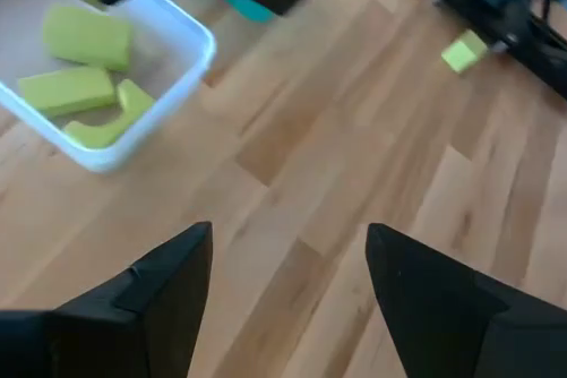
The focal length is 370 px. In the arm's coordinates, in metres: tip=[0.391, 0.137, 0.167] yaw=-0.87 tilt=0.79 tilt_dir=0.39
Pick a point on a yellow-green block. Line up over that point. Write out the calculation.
Yellow-green block: at (65, 91)
Spot straight below the gripper: (205, 294)
Error right in the picture ≈ -0.116 m
Error up in the picture ≈ 0.138 m
Picture right, in the arm's axes = (cos(yaw), sin(yaw)) = (cos(-0.87), sin(-0.87)) = (0.645, -0.764)
Picture up, in the arm's axes = (-sin(yaw), cos(yaw)) = (0.764, 0.645)
Move = error right × picture right + error up × picture up = -0.116 × (0.645, -0.764) + 0.138 × (0.764, 0.645) = (0.031, 0.178) m
Target = tip + move = (0.391, 0.137) + (0.031, 0.178) = (0.422, 0.315) m
Length of the move = √(0.031² + 0.178²) = 0.181 m
Lined up before moving (within 0.02 m)? 0.181 ≥ 0.02, so no
